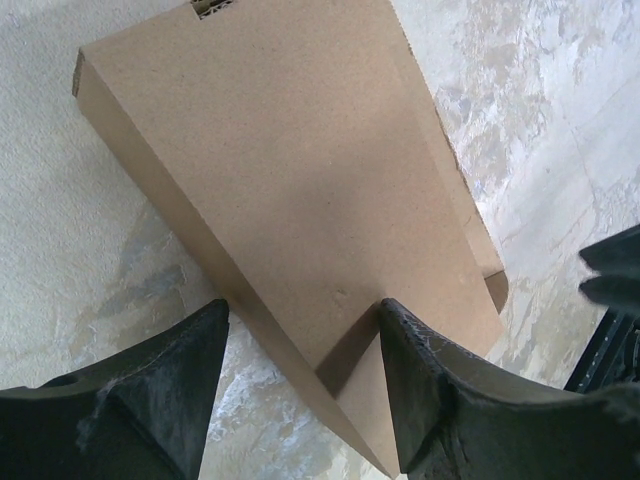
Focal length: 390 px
Compare the depth of point (539, 93) and point (132, 392); which is closer to the camera? Answer in JSON. Answer: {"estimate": "point (132, 392)"}
What's the depth of point (470, 291) in this frame (mm)? Answer in JSON. Answer: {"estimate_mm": 177}
Is point (156, 70) or is point (273, 298) the farther one from the camera? Answer in JSON. Answer: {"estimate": "point (273, 298)"}
Find the distance between point (253, 201) and the camera. I need it in mm. Answer in JSON. Answer: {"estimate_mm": 117}
What's the range from the camera to point (317, 123) (mm)? Answer in JSON. Answer: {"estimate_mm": 127}
